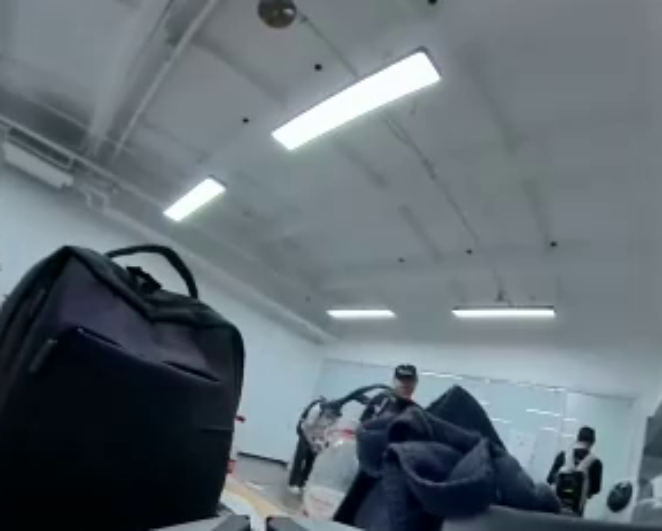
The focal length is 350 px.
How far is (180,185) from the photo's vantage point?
462.3cm

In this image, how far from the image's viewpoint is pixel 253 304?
18.451ft

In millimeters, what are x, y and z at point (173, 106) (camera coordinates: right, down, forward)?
(-1567, -1740, 3399)

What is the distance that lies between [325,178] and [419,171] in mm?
1044

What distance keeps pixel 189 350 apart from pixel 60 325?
16.5 centimetres

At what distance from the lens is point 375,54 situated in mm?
2604

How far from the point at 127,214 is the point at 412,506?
5.026m

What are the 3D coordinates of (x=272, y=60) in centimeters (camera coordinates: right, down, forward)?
(-43.2, -175.2, 284.5)

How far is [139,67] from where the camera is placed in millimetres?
2813

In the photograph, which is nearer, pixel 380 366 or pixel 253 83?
pixel 253 83

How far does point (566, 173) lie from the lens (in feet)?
10.416

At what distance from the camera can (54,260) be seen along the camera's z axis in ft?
1.011

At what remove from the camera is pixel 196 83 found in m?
3.119

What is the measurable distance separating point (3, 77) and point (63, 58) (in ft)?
3.259

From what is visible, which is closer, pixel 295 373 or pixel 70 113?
pixel 70 113

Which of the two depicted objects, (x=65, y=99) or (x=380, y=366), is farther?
(x=380, y=366)

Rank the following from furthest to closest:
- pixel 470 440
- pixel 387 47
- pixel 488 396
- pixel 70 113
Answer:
pixel 488 396
pixel 70 113
pixel 387 47
pixel 470 440

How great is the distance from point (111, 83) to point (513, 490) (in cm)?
400.1

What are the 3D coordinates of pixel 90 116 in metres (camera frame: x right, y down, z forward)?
(-2.637, -1.877, 3.416)

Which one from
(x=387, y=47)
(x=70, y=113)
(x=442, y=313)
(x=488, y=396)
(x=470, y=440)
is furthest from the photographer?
(x=442, y=313)

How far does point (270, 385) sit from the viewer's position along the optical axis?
5.500 m

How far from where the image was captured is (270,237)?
5.520 metres

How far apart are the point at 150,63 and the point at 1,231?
111.96 inches
